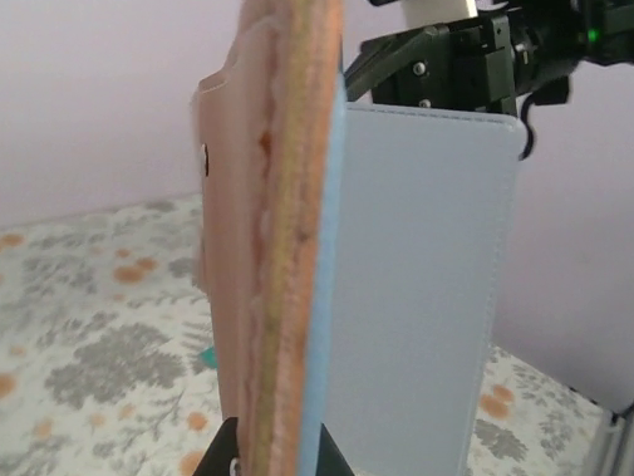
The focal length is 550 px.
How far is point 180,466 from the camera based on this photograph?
1.500 ft

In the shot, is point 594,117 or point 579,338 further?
point 579,338

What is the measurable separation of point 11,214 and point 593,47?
2.197 feet

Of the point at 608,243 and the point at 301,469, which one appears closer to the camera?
the point at 301,469

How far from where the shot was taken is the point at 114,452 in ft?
1.463

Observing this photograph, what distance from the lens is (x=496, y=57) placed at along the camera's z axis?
308 mm

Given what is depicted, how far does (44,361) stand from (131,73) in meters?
0.419

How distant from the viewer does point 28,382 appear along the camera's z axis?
480 mm

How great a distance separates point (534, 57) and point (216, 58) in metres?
0.600

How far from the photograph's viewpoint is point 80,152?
2.397 feet

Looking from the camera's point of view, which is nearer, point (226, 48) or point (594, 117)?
point (594, 117)

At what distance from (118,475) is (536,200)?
671 mm

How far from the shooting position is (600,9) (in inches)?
13.94

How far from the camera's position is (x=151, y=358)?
0.564 metres

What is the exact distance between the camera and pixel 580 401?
76.0cm

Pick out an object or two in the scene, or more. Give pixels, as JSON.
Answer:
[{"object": "card holder", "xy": [283, 265]}]

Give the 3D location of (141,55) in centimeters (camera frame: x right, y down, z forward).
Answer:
(-24.5, -25.3, 73.8)

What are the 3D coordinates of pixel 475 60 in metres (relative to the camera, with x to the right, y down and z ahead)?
(0.086, -0.097, 0.311)
